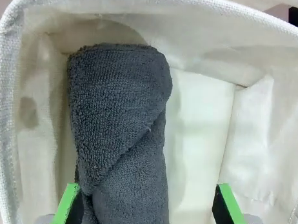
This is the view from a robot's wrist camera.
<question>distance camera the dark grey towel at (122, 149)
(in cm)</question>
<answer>16.1 centimeters.</answer>
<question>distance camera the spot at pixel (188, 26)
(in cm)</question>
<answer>14.9 centimeters.</answer>
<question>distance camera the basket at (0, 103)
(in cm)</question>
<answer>10.2 centimeters.</answer>
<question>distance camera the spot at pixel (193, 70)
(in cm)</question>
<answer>23.7 centimeters.</answer>
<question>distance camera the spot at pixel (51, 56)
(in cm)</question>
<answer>16.8 centimeters.</answer>
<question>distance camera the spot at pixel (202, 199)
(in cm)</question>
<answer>26.3 centimeters.</answer>
